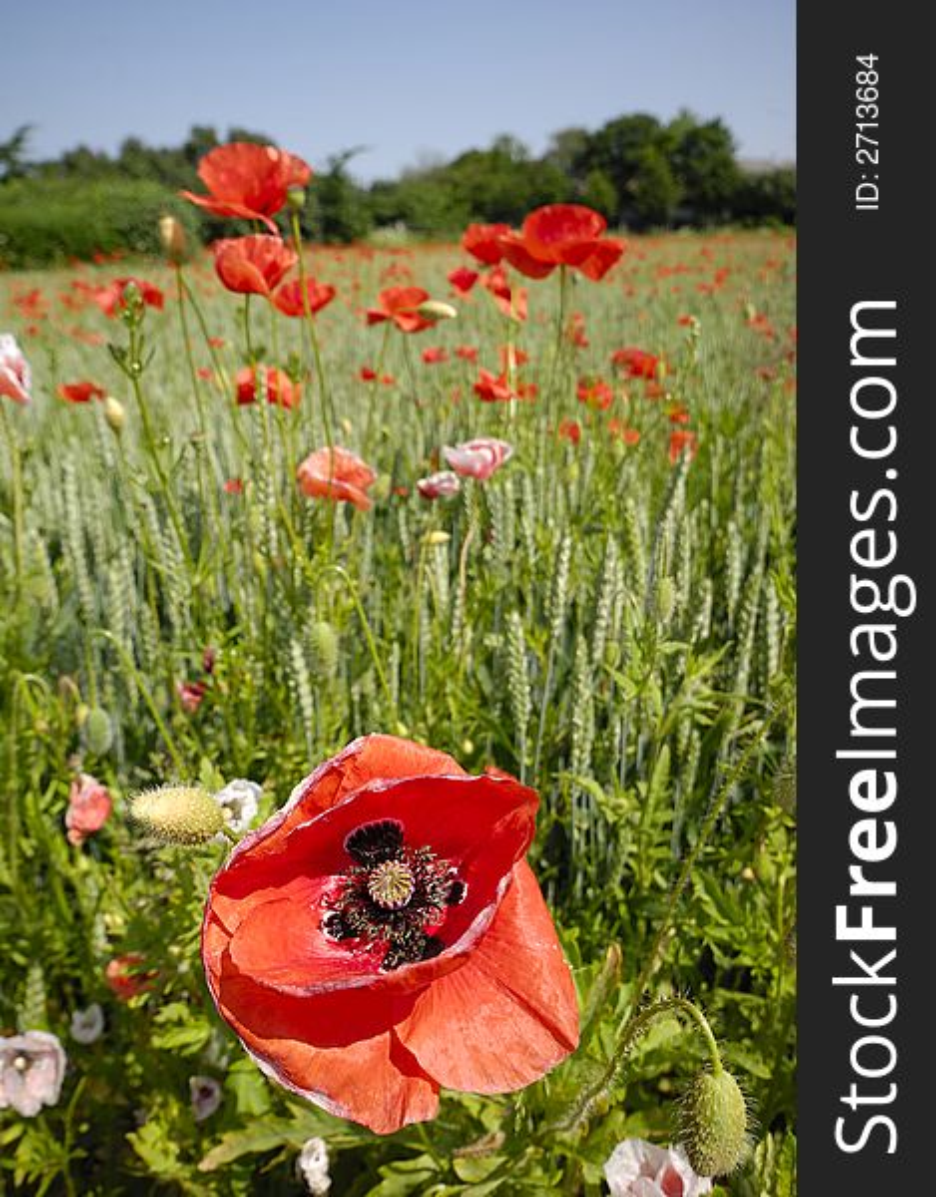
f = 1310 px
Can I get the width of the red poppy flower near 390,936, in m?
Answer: ~0.07 m.
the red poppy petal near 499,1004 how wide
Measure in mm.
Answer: ~39 mm.
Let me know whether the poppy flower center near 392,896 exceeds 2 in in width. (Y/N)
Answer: N.
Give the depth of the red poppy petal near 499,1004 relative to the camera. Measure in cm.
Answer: ~25 cm.
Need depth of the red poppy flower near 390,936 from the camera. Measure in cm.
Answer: ~27 cm.
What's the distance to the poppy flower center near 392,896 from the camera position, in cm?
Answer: ~27 cm.
